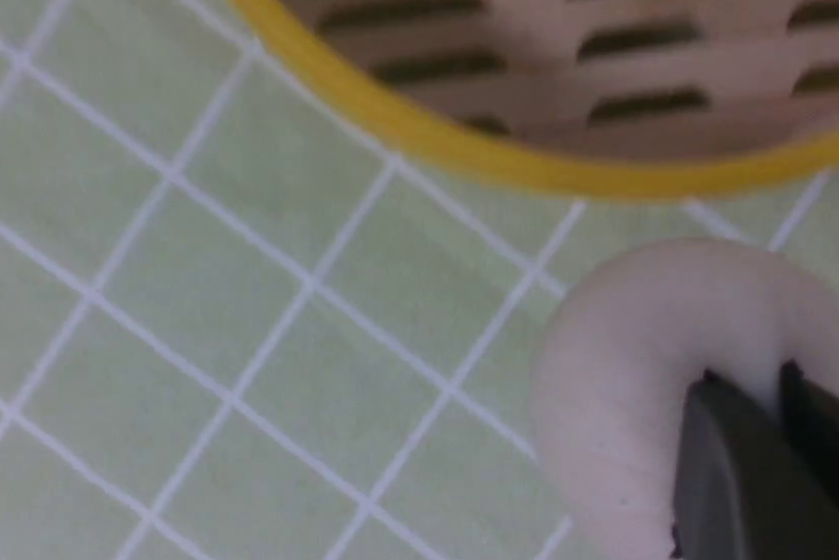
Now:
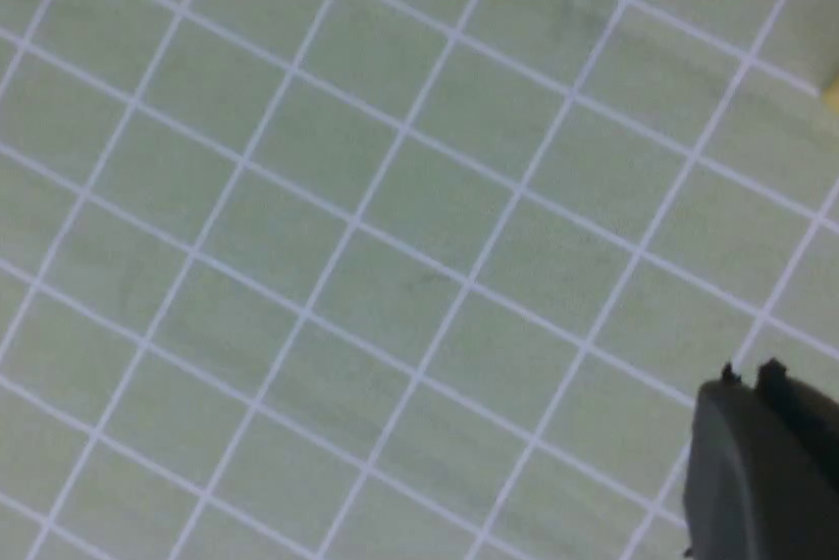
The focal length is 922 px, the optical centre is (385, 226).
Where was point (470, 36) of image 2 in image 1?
[464, 392]
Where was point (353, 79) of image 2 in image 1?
[310, 420]
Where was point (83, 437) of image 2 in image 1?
out of view
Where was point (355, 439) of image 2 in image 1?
out of view
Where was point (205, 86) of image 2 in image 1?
[110, 398]
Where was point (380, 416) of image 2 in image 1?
out of view
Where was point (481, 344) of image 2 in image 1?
out of view
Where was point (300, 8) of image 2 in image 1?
[251, 316]
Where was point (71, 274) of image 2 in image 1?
out of view
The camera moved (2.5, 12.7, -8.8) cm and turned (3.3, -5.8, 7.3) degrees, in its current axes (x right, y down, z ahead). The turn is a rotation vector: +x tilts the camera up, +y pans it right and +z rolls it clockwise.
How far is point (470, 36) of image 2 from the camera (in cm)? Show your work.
In image 1: (464, 392)
Lens distortion: small
Without the rotation = (464, 392) rotated by (-3.3, 5.8, -7.3) degrees = (585, 433)
Shift in y = 433 - 36 = 397 px
Pixels from centre = 433 - 226 = 207 px
Depth = (focal length × move down - pixels from centre × move ahead) / shift = (922 × 12.7 - 207 × (-8.8)) / 397 = (11709.4 - (-1821.6)) / 397 = 13531 / 397 = 34.1 cm
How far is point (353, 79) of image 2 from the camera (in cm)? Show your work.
In image 1: (310, 420)
Lens distortion: small
Without the rotation = (310, 420) rotated by (-3.3, 5.8, -7.3) degrees = (432, 478)
Shift in y = 478 - 79 = 399 px
Pixels from centre = 478 - 226 = 252 px
Depth = (focal length × move down - pixels from centre × move ahead) / shift = (922 × 12.7 - 252 × (-8.8)) / 399 = (11709.4 - (-2217.6)) / 399 = 13927 / 399 = 34.9 cm
